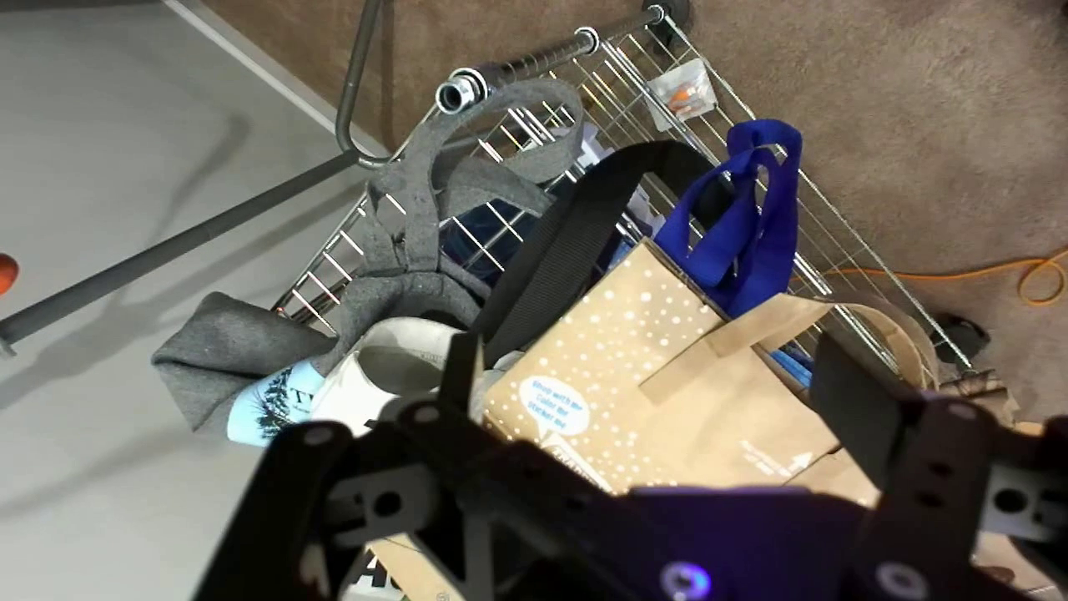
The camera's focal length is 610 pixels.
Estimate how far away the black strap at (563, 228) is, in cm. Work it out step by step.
Actual size: about 4.7 cm
Opposite edges: (546, 211), (595, 261)
Size in pixels = sqrt((595 - 546)^2 + (261 - 211)^2) = 70 px
Distance = focal length * actual size / size in pixels = 610 * 4.7 / 70 = 41.0 cm
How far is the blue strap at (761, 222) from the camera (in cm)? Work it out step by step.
Actual size: about 8.9 cm
Opposite edges: (700, 177), (796, 248)
Size in pixels = sqrt((796 - 700)^2 + (248 - 177)^2) = 119 px
Distance = focal length * actual size / size in pixels = 610 * 8.9 / 119 = 45.6 cm
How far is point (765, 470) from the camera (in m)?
0.40
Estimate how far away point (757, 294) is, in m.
0.40
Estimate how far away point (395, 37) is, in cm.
144.4
